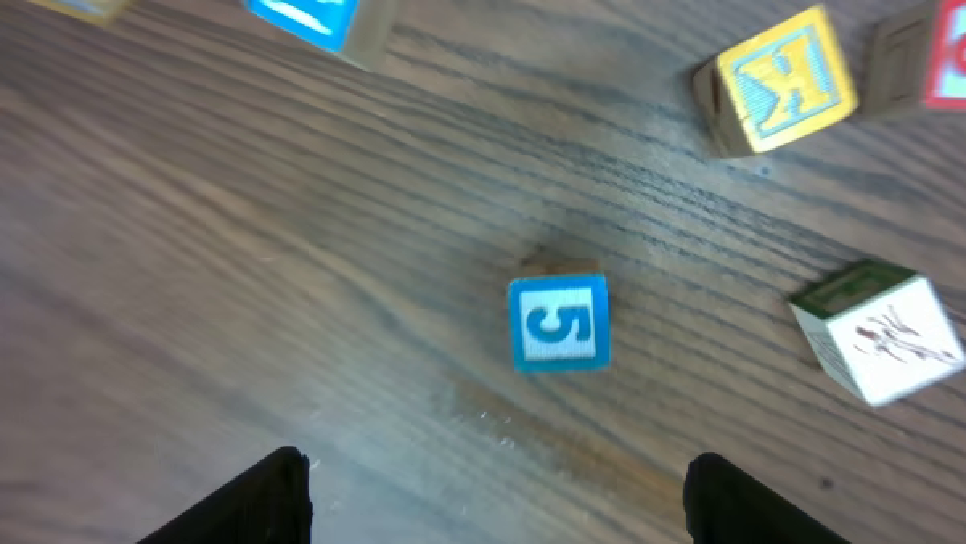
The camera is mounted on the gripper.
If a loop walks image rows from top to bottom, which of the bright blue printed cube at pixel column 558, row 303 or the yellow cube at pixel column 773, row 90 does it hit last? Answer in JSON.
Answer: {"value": "the bright blue printed cube"}
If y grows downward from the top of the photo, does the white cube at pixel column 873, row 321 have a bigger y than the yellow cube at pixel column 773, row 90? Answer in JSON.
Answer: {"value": "yes"}
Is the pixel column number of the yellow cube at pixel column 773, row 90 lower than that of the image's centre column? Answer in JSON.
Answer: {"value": "no"}
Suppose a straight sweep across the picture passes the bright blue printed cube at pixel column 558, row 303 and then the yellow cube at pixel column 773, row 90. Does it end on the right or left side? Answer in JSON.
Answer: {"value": "right"}
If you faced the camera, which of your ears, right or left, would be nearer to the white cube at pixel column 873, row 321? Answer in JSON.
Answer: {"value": "left"}
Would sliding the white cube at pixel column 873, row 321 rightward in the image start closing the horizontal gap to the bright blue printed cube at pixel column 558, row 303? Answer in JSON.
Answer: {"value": "no"}
